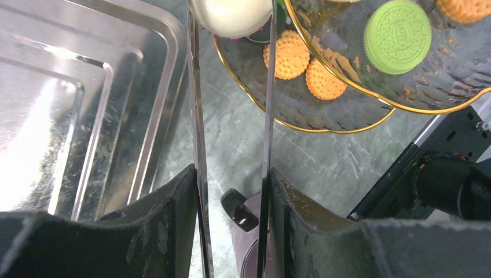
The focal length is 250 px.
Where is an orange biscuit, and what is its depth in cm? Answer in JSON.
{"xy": [326, 87], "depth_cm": 26.4}
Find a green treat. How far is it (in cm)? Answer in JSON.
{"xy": [398, 28], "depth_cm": 15.5}
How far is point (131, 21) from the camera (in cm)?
23.5
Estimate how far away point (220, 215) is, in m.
0.27
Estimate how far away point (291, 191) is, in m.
0.10
